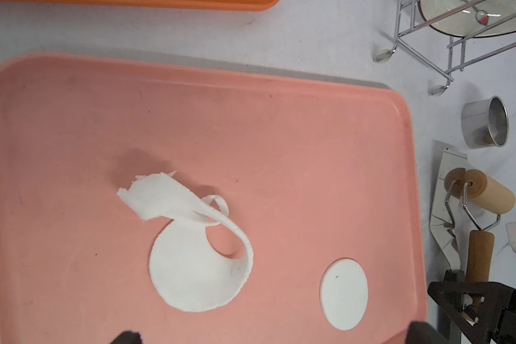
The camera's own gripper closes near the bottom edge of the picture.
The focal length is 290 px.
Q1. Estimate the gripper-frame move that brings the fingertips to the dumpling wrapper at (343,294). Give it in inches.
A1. Using the gripper's own axes, the move from the fingertips to the dumpling wrapper at (343,294) is 3.5 inches to the right, 5.8 inches down and 5.8 inches forward.

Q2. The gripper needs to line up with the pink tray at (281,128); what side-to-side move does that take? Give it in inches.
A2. Estimate: 0.9 inches to the right.

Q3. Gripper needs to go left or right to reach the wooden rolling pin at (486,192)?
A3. Right, that's it.

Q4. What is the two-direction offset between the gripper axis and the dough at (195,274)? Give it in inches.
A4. To center the dough at (195,274) on the tool axis, the gripper moves 1.7 inches to the left and 2.8 inches down.

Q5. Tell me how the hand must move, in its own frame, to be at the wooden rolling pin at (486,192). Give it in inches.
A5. Move 12.0 inches to the right, 4.3 inches down and 10.7 inches forward.

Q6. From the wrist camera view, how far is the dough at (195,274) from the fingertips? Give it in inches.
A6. I estimate 5.0 inches.

